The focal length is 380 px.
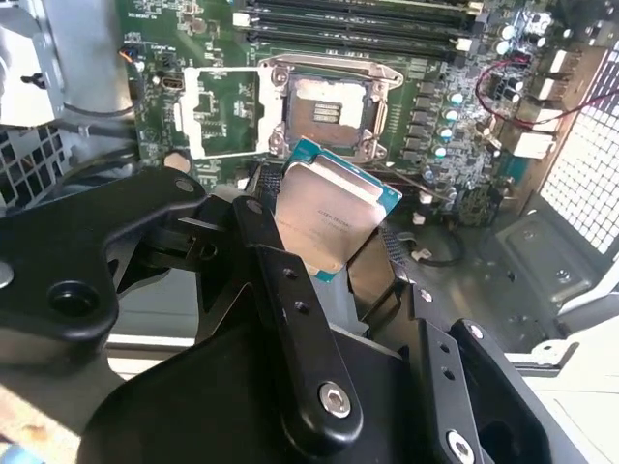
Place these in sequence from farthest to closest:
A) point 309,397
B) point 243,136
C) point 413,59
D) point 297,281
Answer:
point 243,136 → point 413,59 → point 297,281 → point 309,397

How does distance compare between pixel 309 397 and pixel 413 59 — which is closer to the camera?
pixel 309 397

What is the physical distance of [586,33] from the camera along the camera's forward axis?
0.786ft

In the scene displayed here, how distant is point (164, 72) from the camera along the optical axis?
0.264 meters

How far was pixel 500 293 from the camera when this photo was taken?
0.268 metres

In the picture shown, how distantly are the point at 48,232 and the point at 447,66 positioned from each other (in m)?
0.271

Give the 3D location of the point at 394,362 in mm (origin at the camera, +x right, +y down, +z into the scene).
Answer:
(20, 31, 90)

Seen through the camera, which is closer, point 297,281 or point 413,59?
point 297,281

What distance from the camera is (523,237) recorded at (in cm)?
27.2

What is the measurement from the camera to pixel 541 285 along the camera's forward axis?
0.241 meters

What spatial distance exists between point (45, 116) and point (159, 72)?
87 millimetres

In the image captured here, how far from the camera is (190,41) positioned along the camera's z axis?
0.836 ft

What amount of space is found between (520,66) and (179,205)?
0.881 ft

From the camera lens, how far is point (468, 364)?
0.106 m

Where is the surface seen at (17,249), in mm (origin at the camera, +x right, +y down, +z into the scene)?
(-48, 3, 62)

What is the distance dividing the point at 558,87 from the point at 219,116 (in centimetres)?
24.1

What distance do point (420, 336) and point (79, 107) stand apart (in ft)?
1.027

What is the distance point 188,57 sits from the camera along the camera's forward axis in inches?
10.27

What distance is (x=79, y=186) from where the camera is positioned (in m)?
0.327

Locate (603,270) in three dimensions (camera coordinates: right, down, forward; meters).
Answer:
(0.170, 0.022, 0.218)

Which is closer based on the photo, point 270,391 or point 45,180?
point 270,391

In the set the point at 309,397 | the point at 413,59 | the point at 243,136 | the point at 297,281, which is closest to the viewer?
the point at 309,397

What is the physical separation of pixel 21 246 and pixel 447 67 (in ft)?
0.908
